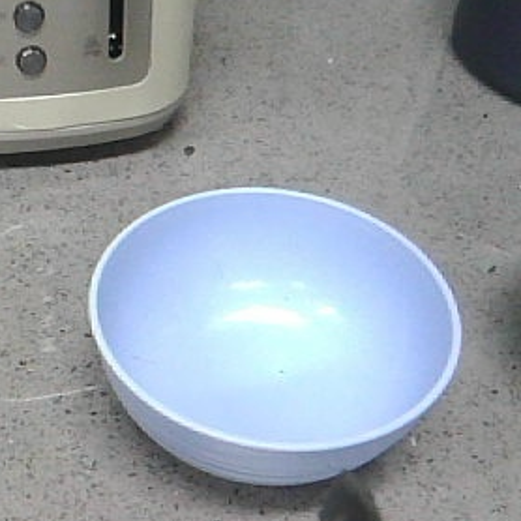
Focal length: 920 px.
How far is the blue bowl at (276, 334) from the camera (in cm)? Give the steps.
True span ≈ 13.1 cm
Edges: (113, 387), (439, 273)
Span in pixels = √((439 - 113)² + (387 - 273)²) = 345 px
Distance from the camera = focal length · true span / span in pixels = 920 · 13.1 / 345 = 34.9 cm
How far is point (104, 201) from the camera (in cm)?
45.7
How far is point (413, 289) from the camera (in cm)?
35.2
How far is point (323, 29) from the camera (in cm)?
56.9
